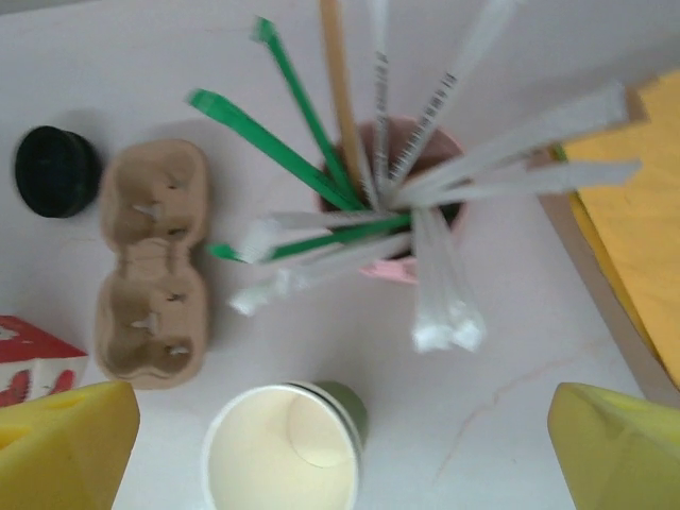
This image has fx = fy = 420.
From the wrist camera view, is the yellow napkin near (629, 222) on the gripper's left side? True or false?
false
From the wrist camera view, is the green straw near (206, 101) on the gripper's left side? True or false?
true
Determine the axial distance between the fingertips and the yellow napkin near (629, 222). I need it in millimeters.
188
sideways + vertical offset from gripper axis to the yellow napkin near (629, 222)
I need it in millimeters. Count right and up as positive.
190, -32
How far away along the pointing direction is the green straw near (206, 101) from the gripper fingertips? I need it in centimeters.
14.8
